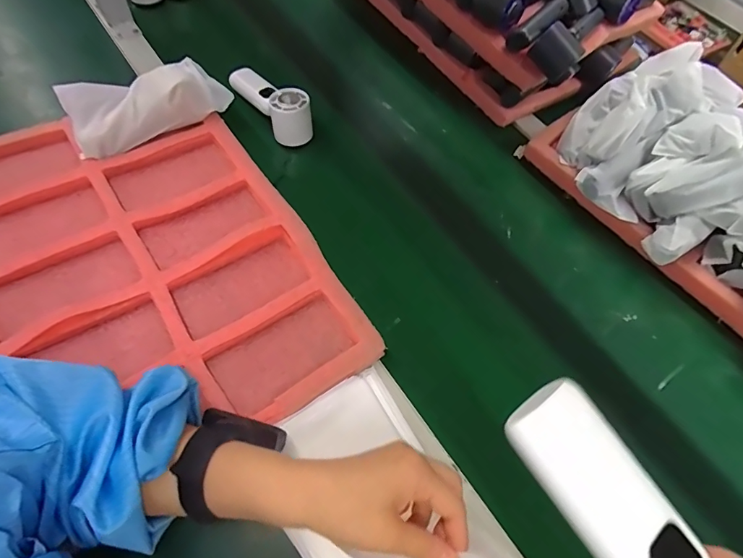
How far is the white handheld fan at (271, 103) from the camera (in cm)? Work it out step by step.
Edge pixels: (244, 67), (308, 143)
Actual span ≈ 14.1 cm
Apparent span = √((308 − 244)² + (143 − 67)²) = 99 px
Focal length ≈ 440 px
Depth = focal length × actual span ÷ apparent span = 440 × 14.1 ÷ 99 = 62.7 cm
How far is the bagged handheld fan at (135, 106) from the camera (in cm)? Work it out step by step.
Edge pixels: (72, 126), (232, 93)
Actual span ≈ 21.0 cm
Apparent span = √((232 − 72)² + (126 − 93)²) = 163 px
Depth = focal length × actual span ÷ apparent span = 440 × 21.0 ÷ 163 = 56.7 cm
